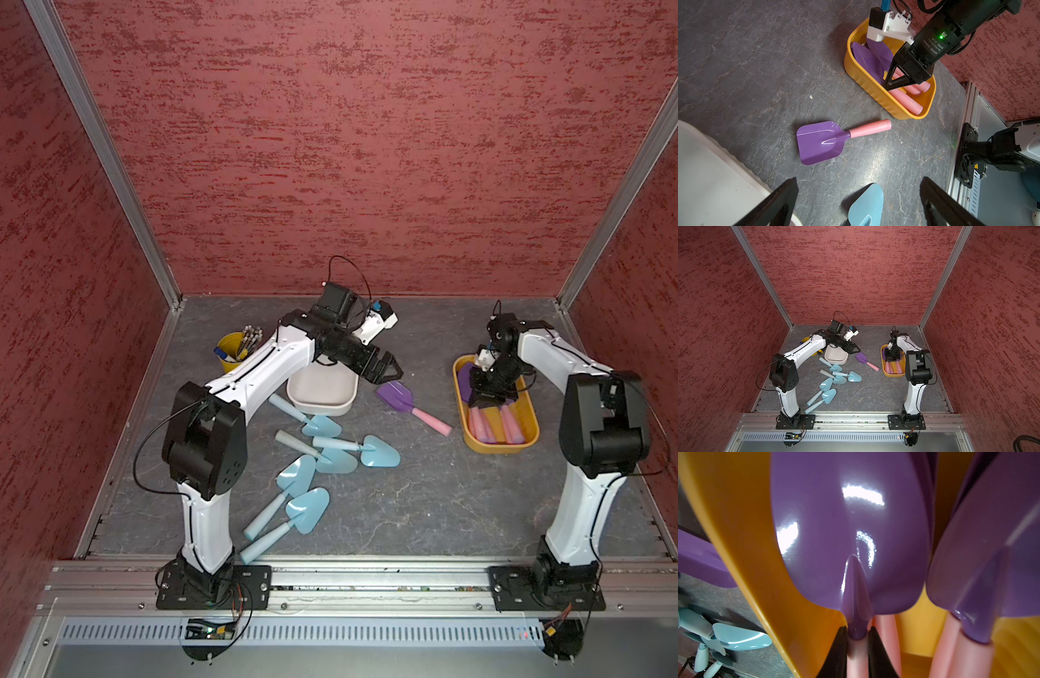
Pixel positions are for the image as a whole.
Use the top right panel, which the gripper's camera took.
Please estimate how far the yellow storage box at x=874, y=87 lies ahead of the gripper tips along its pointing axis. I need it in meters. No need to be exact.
0.21 m
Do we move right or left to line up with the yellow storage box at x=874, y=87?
Right
